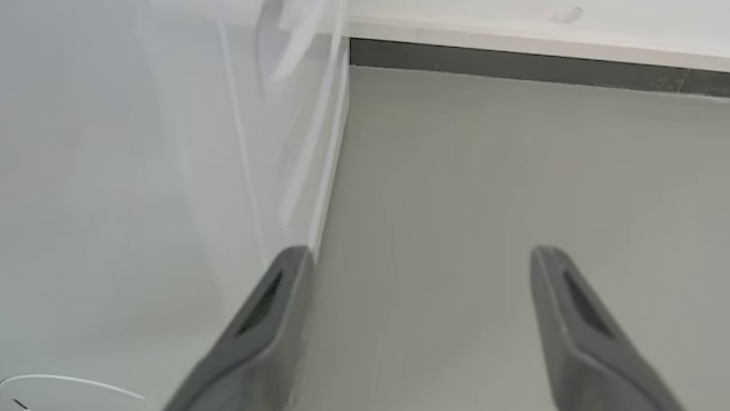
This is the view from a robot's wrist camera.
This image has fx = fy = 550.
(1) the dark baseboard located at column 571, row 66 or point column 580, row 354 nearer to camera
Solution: Should be point column 580, row 354.
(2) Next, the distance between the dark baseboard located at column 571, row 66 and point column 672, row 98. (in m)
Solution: approx 0.165 m
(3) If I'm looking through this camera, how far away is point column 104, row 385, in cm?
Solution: Estimated at 34.2 cm.
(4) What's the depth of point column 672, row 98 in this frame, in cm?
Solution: Approximately 79.8 cm.
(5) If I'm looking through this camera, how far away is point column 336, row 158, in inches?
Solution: 26.3 in or so.
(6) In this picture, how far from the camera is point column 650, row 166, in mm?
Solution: About 689 mm from the camera.
